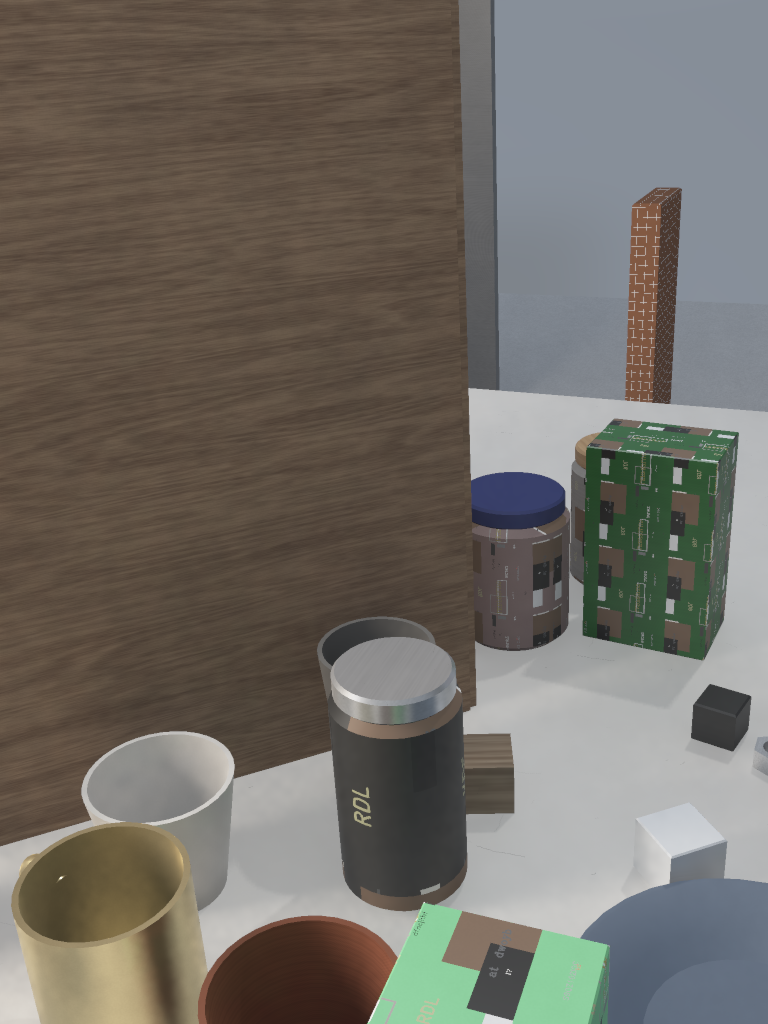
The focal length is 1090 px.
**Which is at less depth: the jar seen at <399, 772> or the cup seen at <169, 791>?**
The jar is nearer the lens.

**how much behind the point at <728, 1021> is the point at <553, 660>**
Just about 12.3 inches.

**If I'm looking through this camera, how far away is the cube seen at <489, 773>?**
About 26.4 inches from the camera.

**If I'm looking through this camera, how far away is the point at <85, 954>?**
The point at <85, 954> sits about 17.9 inches away.

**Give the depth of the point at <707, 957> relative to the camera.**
22.2 inches.

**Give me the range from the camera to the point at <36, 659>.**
Depth: 25.4 inches.

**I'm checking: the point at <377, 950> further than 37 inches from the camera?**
No.

